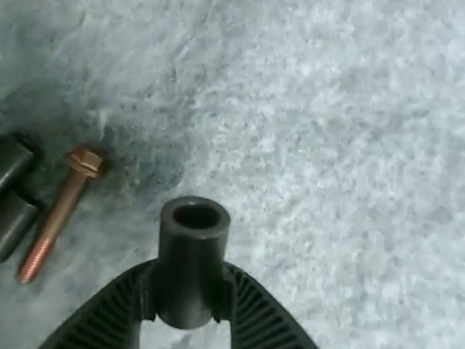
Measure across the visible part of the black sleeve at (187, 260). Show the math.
Real size ≈ 4.2 cm
Edge pixels: (187, 196), (187, 329)
Size in the image = 329 - 196 = 133 px
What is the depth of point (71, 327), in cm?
8.9
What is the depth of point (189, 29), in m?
0.174
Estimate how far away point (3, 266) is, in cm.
19.0
